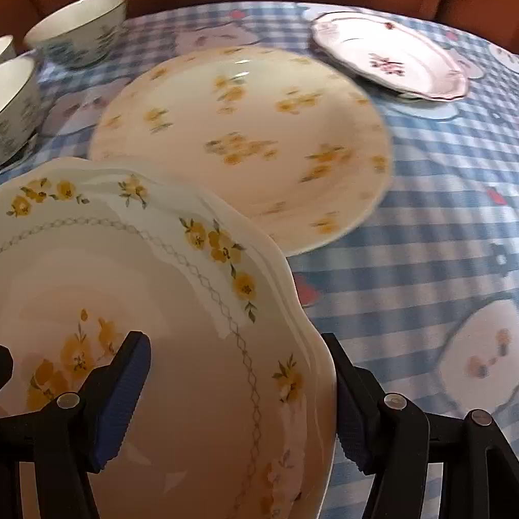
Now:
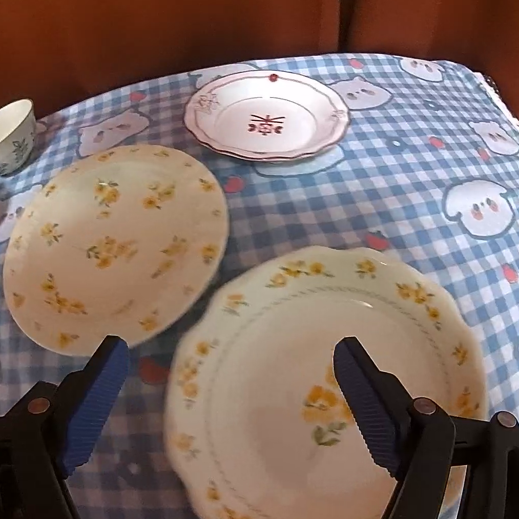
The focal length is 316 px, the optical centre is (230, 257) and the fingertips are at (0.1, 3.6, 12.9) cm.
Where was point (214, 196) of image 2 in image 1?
[370, 111]
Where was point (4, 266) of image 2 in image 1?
[91, 149]
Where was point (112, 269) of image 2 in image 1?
[245, 167]
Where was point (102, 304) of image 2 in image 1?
[240, 202]
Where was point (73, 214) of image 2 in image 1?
[185, 105]
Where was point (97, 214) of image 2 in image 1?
[216, 109]
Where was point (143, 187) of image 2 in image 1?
[276, 90]
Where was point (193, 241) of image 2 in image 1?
[357, 149]
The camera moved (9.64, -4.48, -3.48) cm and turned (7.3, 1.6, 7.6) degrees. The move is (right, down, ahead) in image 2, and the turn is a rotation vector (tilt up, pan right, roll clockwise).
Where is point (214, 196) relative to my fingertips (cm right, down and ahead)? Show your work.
Same point in image 1: (370, 111)
Lens distortion: too large to triangulate
Depth ≈ 24.8 cm
Right of the camera = (x − centre x) × depth ÷ focal length = (214 − 230) × 24.8 ÷ 316 = -1.3 cm
Down from the camera = (y − centre y) × depth ÷ focal length = (196 − 257) × 24.8 ÷ 316 = -4.8 cm
From the fingertips = (right, down, depth) − fingertips = (-1.3, -4.8, 24.8) − (0.1, 3.6, 12.9) = (-1.4, -8.4, 11.9) cm
Between the fingers? no
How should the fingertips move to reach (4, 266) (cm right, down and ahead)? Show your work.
Same point in image 1: (91, 149)
Lens distortion: too large to triangulate
Depth ≈ 23.3 cm
Right of the camera ≈ -20.4 cm
Down from the camera ≈ 0.8 cm
From the fingertips = (right, down, depth) − fingertips = (-20.4, 0.8, 23.3) − (0.1, 3.6, 12.9) = (-20.5, -2.8, 10.4) cm
Between the fingers? no
